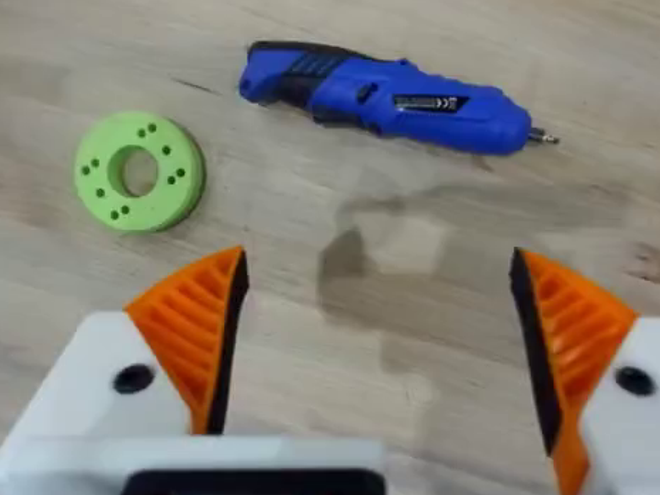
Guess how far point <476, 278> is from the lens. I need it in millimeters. Close to 388 millimeters.
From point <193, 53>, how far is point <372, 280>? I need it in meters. I'd say 0.219 meters.
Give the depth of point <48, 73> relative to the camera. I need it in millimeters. Close to 414 millimeters.
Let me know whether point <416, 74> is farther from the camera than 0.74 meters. No.
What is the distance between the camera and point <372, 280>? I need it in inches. Approximately 15.6 inches.
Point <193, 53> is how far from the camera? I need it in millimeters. Close to 402 millimeters.
